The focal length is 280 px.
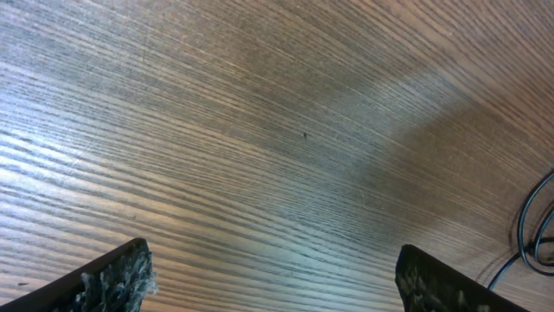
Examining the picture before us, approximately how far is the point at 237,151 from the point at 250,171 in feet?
0.048

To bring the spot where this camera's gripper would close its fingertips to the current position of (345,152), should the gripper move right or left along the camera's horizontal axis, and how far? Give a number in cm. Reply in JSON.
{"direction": "right", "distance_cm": 4.2}

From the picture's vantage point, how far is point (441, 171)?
0.637ft

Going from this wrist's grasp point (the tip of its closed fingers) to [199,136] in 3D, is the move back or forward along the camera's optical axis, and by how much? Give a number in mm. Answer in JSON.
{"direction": "forward", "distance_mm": 48}

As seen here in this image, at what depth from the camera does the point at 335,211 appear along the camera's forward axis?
7.36 inches

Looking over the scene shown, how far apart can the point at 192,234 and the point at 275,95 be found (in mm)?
96

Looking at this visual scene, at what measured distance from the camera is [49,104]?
121 millimetres

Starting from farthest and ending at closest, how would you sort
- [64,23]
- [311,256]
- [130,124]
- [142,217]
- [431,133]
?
1. [311,256]
2. [431,133]
3. [142,217]
4. [130,124]
5. [64,23]

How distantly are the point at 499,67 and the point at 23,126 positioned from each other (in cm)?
25.4

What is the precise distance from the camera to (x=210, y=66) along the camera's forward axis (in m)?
0.130

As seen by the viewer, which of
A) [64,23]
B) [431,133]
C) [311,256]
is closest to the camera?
[64,23]

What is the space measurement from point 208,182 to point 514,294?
1.157 ft

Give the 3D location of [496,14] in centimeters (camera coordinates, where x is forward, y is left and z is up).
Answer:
(15.3, -12.0, 7.8)

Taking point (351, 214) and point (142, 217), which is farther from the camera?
point (351, 214)

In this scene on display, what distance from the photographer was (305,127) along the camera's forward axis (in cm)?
15.5

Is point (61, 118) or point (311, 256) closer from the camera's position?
point (61, 118)

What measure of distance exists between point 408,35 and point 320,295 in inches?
7.62

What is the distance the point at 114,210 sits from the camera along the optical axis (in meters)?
0.150

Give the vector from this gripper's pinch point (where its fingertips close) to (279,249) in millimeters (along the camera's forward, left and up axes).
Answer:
(94, -2, -28)

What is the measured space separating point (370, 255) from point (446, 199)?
0.070 m

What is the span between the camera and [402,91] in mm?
159

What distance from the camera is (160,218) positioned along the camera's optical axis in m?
0.158

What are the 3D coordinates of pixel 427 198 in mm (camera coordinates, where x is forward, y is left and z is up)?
(202, -108, -30)

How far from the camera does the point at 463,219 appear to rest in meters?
0.223

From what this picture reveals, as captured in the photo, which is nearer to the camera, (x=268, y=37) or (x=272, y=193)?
(x=268, y=37)

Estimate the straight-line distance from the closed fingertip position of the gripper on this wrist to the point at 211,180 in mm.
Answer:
73

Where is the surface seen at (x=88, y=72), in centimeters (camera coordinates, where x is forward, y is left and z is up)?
(11.9, 8.1, 3.6)
